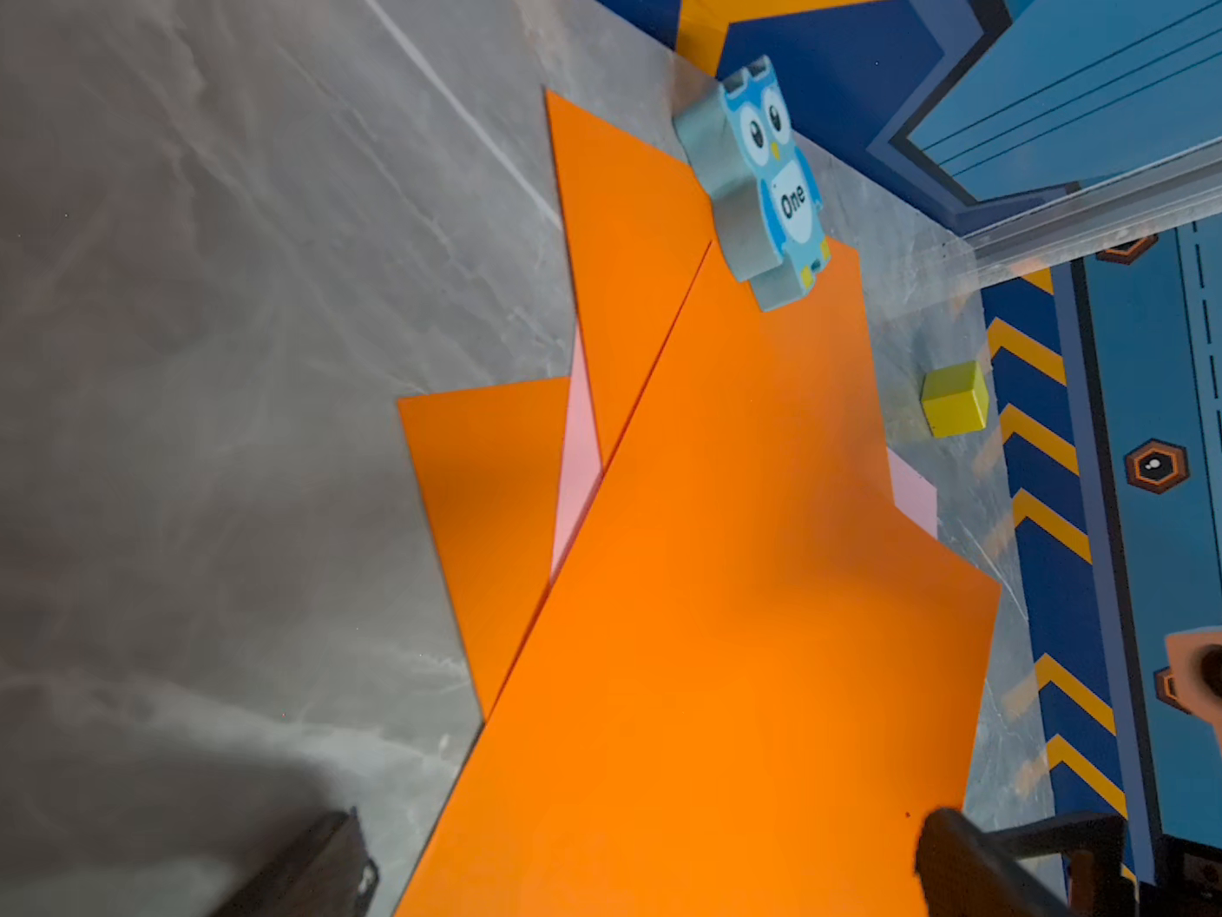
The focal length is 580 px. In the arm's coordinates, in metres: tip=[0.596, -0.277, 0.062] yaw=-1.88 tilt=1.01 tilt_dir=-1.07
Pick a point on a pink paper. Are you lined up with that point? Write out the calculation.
Pink paper: at (578, 479)
Spot straight below the gripper: (505, 798)
Gap right in the picture: about 0.017 m
Gap up in the picture: about 0.066 m
Picture right, in the arm's axes = (cos(yaw), sin(yaw)) = (cos(-1.88), sin(-1.88)) = (-0.304, -0.953)
Picture up, in the arm's axes = (-sin(yaw), cos(yaw)) = (0.953, -0.304)
Move = gap right * picture right + gap up * picture up = 0.017 * (-0.304, -0.953) + 0.066 * (0.953, -0.304) = (0.058, -0.036) m
Target = tip + move = (0.596, -0.277) + (0.058, -0.036) = (0.654, -0.313) m
Length of the move = sqrt(0.058^2 + (-0.036)^2) = 0.068 m
Lined up (within 0.02 m)? 0.068 >= 0.02, so no
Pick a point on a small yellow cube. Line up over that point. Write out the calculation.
Small yellow cube: at (954, 388)
Spot straight below the gripper: (505, 798)
Gap right in the picture: about 0.297 m
Gap up in the picture: about 0.167 m
Picture right, in the arm's axes = (cos(yaw), sin(yaw)) = (cos(-1.88), sin(-1.88)) = (-0.304, -0.953)
Picture up, in the arm's axes = (-sin(yaw), cos(yaw)) = (0.953, -0.304)
Move = gap right * picture right + gap up * picture up = 0.297 * (-0.304, -0.953) + 0.167 * (0.953, -0.304) = (0.069, -0.334) m
Target = tip + move = (0.596, -0.277) + (0.069, -0.334) = (0.665, -0.611) m
Length of the move = sqrt(0.069^2 + (-0.334)^2) = 0.341 m
Already lined up (within 0.02 m)? 0.341 >= 0.02, so no
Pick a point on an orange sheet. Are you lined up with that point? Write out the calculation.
Orange sheet: at (485, 439)
Spot straight below the gripper: (505, 798)
Gap right in the picture: about -0.010 m
Gap up in the picture: about 0.069 m
Picture right, in the arm's axes = (cos(yaw), sin(yaw)) = (cos(-1.88), sin(-1.88)) = (-0.304, -0.953)
Picture up, in the arm's axes = (-sin(yaw), cos(yaw)) = (0.953, -0.304)
Move = gap right * picture right + gap up * picture up = -0.010 * (-0.304, -0.953) + 0.069 * (0.953, -0.304) = (0.069, -0.011) m
Target = tip + move = (0.596, -0.277) + (0.069, -0.011) = (0.665, -0.288) m
Length of the move = sqrt(0.069^2 + (-0.011)^2) = 0.070 m
Lined up (within 0.02 m)? 0.070 >= 0.02, so no
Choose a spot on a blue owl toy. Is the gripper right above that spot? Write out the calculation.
Blue owl toy: at (734, 132)
Spot straight below the gripper: (505, 798)
Gap right in the picture: about 0.060 m
Gap up in the picture: about 0.176 m
Picture right, in the arm's axes = (cos(yaw), sin(yaw)) = (cos(-1.88), sin(-1.88)) = (-0.304, -0.953)
Picture up, in the arm's axes = (-sin(yaw), cos(yaw)) = (0.953, -0.304)
Move = gap right * picture right + gap up * picture up = 0.060 * (-0.304, -0.953) + 0.176 * (0.953, -0.304) = (0.149, -0.111) m
Target = tip + move = (0.596, -0.277) + (0.149, -0.111) = (0.745, -0.388) m
Length of the move = sqrt(0.149^2 + (-0.111)^2) = 0.186 m
Lined up (within 0.02 m)? 0.186 >= 0.02, so no
